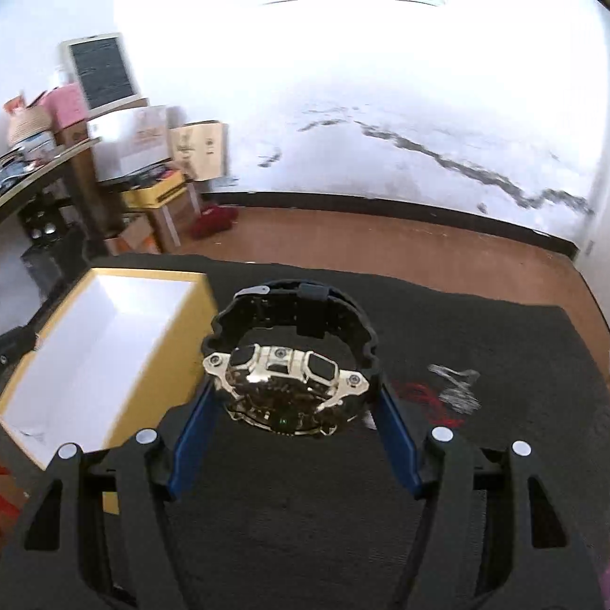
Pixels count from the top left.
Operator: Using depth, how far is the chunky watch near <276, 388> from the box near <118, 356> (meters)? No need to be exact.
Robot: About 0.43 m, straight-line.
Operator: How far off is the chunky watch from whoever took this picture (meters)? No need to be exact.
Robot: It's 0.09 m away.
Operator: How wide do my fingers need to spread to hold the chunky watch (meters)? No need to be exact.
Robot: Something like 0.06 m.
